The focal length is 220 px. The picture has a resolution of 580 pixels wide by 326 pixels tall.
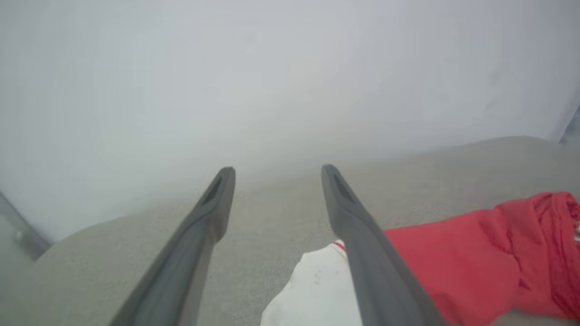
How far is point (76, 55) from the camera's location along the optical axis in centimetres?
40.0

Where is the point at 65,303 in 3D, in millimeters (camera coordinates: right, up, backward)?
(-267, -177, -246)

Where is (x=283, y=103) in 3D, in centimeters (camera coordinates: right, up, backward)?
(-1.2, 12.7, -53.4)

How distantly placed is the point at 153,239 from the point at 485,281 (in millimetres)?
407

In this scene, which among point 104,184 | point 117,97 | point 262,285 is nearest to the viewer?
point 262,285

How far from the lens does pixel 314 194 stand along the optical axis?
387 millimetres

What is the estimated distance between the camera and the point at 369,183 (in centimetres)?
40.2

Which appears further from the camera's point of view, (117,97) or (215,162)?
(215,162)

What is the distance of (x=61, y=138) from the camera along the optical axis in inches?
18.08

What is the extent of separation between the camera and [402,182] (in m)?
0.395

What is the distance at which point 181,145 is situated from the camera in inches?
20.72

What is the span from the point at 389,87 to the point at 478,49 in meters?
0.283

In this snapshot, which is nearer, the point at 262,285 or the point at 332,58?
the point at 262,285

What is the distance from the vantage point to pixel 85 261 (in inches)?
11.90

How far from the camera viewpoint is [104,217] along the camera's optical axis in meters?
0.570

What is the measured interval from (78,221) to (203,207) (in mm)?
723

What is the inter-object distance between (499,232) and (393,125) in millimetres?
439
